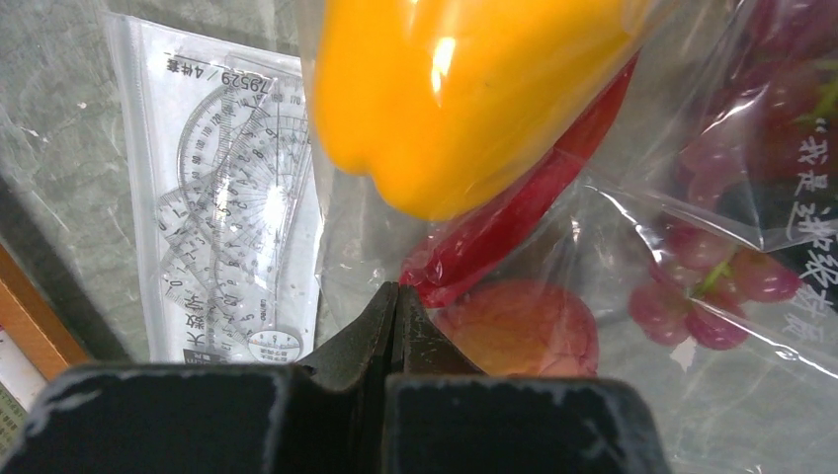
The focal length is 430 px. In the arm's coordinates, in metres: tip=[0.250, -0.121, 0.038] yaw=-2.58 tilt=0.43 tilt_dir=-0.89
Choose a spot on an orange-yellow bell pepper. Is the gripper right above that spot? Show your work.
Orange-yellow bell pepper: pixel (458, 81)
Going straight down, the gripper lands at: (407, 252)
Offset right in the picture: about 0.015 m
Offset up in the picture: about 0.073 m
Picture right, in the arm's axes = (cos(yaw), sin(yaw)) = (cos(-2.58), sin(-2.58)) = (-0.846, -0.533)
Picture up, in the arm's axes = (-sin(yaw), cos(yaw)) = (0.533, -0.846)
Move = offset right * picture right + offset up * picture up = 0.015 * (-0.846, -0.533) + 0.073 * (0.533, -0.846) = (0.026, -0.070) m
Target = tip + move = (0.250, -0.121) + (0.026, -0.070) = (0.276, -0.191) m
Length of the move = sqrt(0.026^2 + (-0.070)^2) = 0.075 m
Lined up (within 0.02 m)? 0.075 >= 0.02, so no
